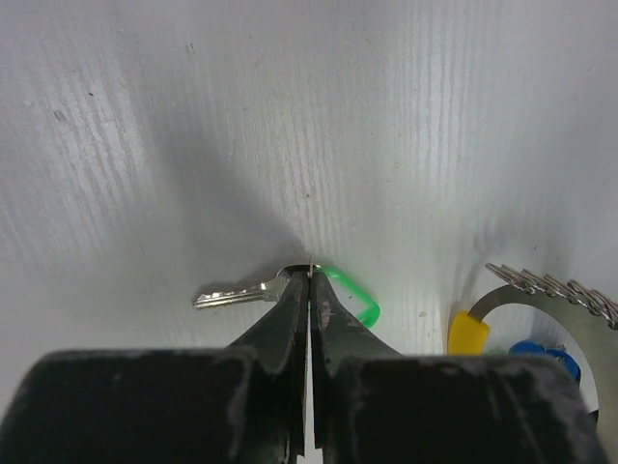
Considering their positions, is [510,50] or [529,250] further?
[529,250]

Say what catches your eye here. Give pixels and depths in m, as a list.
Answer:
- green-tagged key [350, 295]: 0.168 m

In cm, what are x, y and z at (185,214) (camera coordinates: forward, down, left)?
(13.2, -0.6, 4.5)

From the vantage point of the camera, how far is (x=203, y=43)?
113 mm

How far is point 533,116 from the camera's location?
0.161m

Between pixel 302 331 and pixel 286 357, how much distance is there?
19 millimetres

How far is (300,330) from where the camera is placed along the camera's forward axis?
9.0 cm

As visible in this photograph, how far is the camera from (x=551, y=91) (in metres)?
0.158

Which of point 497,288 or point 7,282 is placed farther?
point 497,288

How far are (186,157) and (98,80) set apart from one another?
32 millimetres

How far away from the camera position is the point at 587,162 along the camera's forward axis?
0.595ft

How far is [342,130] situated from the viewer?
0.450ft

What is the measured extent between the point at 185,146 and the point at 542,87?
145mm

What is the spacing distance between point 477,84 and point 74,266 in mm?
162

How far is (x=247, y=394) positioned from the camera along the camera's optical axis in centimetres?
3.3

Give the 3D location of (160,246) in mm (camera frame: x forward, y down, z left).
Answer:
(134, 6, 55)

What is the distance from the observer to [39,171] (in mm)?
113

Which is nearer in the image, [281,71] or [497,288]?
[281,71]
